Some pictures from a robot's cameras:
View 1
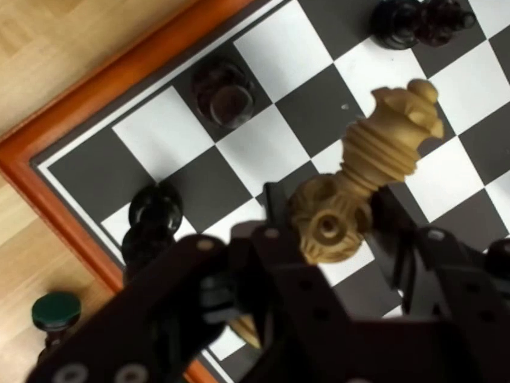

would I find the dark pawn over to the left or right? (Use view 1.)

right

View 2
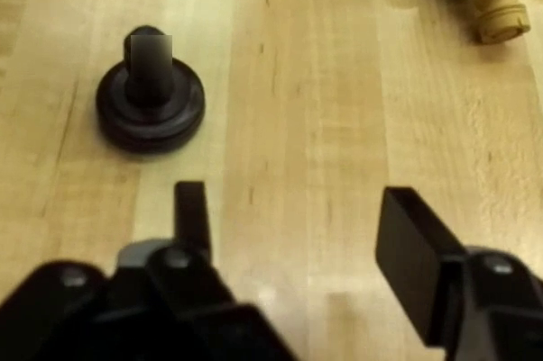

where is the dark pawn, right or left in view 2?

left

